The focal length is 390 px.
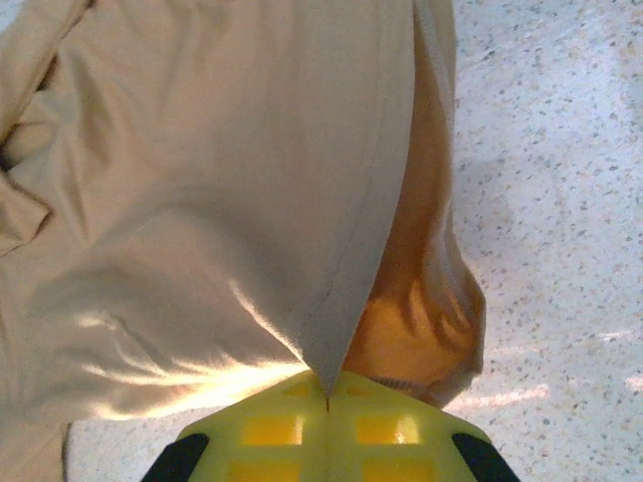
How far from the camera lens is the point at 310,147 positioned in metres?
0.229

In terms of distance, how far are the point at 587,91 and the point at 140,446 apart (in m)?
0.409

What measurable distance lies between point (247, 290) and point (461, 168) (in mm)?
145

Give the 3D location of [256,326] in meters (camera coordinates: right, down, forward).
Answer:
(-0.041, 0.051, 0.246)

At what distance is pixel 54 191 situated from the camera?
30.5 centimetres

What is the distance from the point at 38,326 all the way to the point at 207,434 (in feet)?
1.145

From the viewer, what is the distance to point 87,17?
0.905ft

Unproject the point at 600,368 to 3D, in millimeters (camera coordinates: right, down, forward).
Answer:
(147, 65, 207)

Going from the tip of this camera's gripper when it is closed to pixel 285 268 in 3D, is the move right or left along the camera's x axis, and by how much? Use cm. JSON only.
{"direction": "left", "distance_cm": 2.4}

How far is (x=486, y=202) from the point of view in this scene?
211mm

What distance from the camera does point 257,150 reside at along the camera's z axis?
0.246 m

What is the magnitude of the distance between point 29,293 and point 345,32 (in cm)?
33.6

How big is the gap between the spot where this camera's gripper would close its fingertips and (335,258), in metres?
0.135

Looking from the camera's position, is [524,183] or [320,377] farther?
[524,183]

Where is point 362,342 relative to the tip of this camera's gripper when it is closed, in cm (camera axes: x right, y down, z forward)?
(2.0, 1.9, 12.4)

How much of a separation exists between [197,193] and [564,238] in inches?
8.65

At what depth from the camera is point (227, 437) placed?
0.063 meters

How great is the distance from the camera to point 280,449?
0.201 ft

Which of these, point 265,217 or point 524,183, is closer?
point 524,183

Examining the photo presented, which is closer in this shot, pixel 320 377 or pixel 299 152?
pixel 320 377

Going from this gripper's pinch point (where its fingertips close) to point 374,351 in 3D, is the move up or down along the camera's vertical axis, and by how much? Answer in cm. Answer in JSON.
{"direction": "down", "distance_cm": 2.5}

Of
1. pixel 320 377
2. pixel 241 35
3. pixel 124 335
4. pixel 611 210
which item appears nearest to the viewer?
pixel 320 377

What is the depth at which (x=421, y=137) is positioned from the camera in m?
0.201

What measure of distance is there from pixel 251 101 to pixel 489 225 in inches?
6.23

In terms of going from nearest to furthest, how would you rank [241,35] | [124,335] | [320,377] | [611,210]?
[320,377] < [611,210] < [241,35] < [124,335]

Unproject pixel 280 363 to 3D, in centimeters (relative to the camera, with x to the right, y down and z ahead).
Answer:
(-2.6, 7.2, 24.1)

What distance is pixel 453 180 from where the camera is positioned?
0.215 metres
